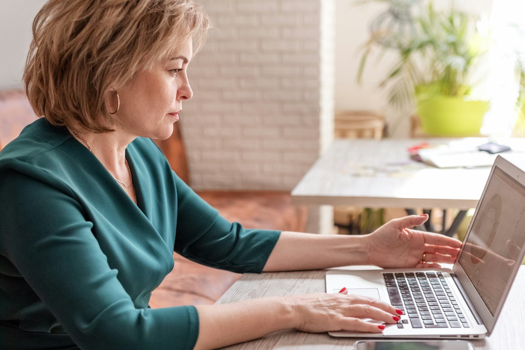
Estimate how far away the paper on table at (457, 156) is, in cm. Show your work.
Opposite edges: (418, 154), (496, 155)
True span ≈ 32.2 cm
Span in the image = sqrt((496 - 418)^2 + (155 - 154)^2) = 78 px
Focal length ≈ 500 px
Depth = focal length * true span / span in the image = 500 * 32.2 / 78 = 206.4 cm
